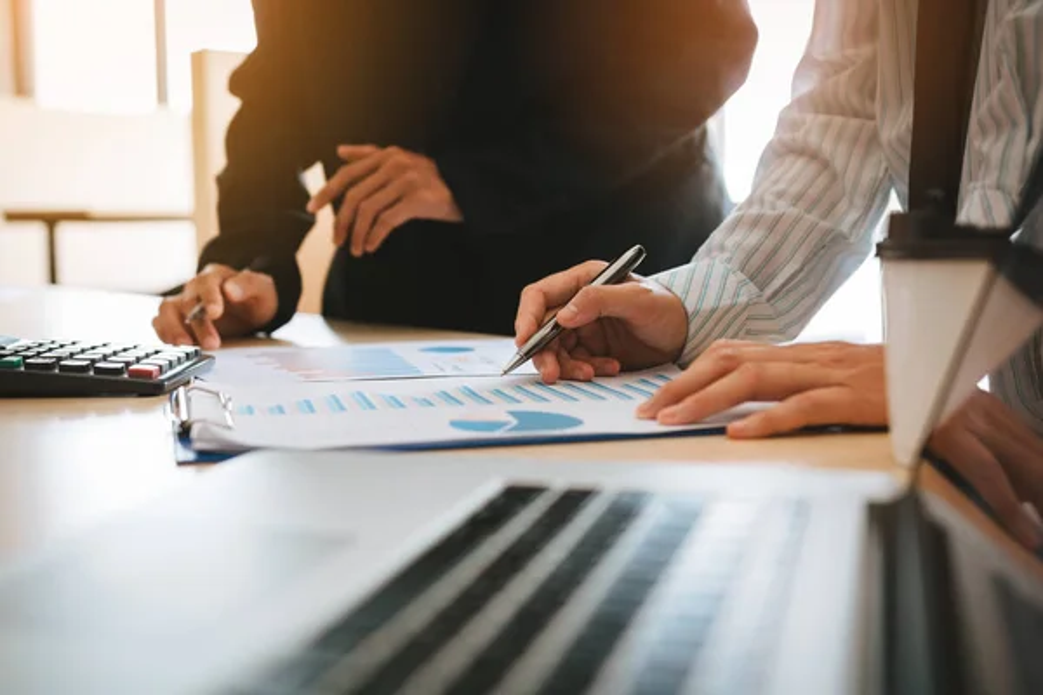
further back: the surface at column 489, row 285 or the shirt cuff near column 718, row 306 ... surface at column 489, row 285
the document with chart near column 430, row 414 depth value (cm) ... 69
the silver pen near column 553, row 324 depth from viewpoint (cm) ... 80
the clipboard near column 226, row 419 ↔ the shirt cuff near column 718, row 306 distance (cm) ... 32
viewer distance to the clipboard near column 226, row 419 (cm) ... 66
